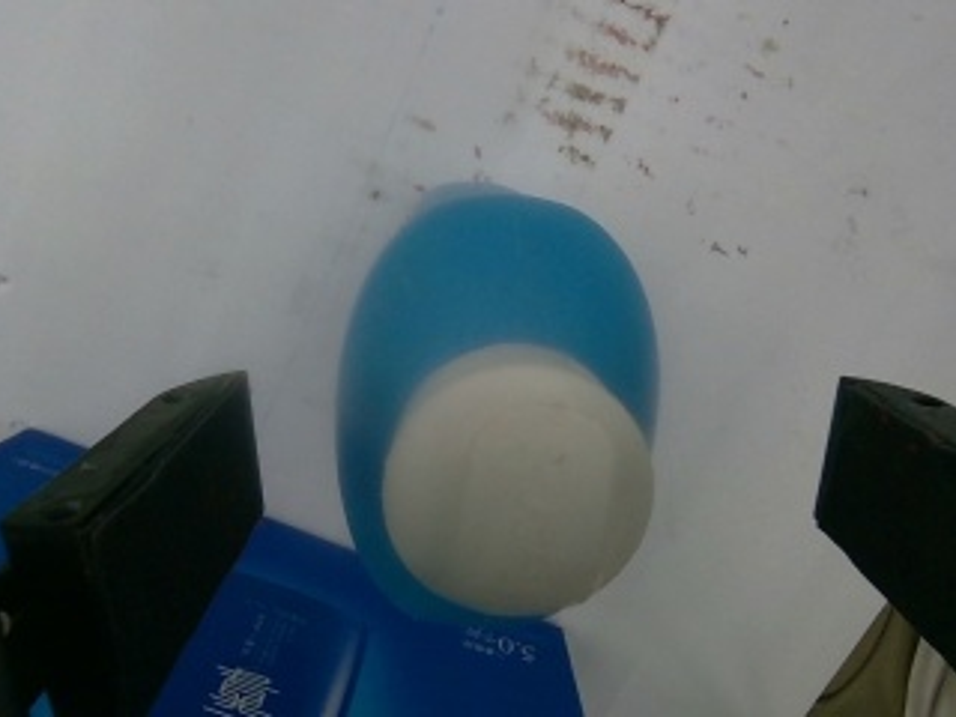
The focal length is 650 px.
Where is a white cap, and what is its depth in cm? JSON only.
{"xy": [518, 470], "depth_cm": 7.3}
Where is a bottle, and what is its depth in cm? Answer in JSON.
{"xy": [497, 401], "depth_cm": 7.4}
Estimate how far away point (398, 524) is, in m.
0.077
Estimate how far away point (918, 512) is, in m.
0.077
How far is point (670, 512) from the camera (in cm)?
29.0
